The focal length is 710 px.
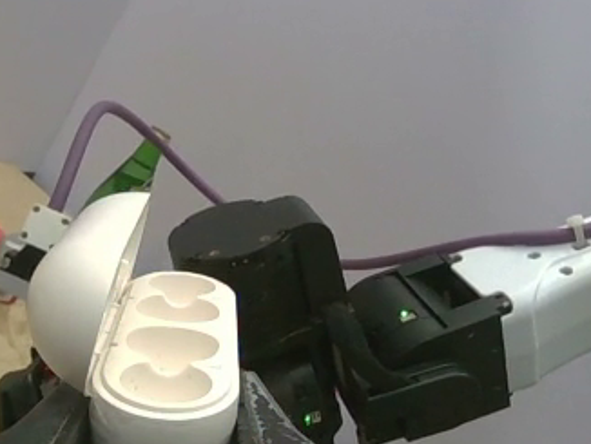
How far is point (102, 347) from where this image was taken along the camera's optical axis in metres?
0.109

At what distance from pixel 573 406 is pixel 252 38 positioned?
554 mm

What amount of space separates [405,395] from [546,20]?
1.847ft

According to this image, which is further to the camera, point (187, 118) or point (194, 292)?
point (187, 118)

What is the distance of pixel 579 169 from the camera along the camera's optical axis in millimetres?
743

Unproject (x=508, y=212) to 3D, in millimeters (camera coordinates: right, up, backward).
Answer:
(216, 8, -761)

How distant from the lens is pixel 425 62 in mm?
808

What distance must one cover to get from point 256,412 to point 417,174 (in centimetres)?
71.3

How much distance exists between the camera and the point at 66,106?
99.0 centimetres

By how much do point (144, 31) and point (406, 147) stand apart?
399 mm

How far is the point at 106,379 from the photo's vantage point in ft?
0.342

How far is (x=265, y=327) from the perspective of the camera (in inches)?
11.95

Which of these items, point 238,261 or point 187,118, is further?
point 187,118

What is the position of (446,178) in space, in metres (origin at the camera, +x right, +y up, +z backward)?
(0.161, 0.046, -0.794)

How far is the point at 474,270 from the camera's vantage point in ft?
1.181

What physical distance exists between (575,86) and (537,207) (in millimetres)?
124

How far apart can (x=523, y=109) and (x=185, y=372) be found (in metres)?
0.715

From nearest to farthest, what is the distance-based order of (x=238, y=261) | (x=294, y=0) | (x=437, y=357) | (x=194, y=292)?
(x=194, y=292)
(x=238, y=261)
(x=437, y=357)
(x=294, y=0)

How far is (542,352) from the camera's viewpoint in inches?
13.67

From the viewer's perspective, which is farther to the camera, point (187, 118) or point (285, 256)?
point (187, 118)

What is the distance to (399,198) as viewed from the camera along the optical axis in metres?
0.813

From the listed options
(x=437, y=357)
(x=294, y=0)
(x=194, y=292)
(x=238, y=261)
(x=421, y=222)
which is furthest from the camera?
(x=294, y=0)

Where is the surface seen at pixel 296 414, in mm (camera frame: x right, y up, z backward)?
(0, -87, -319)
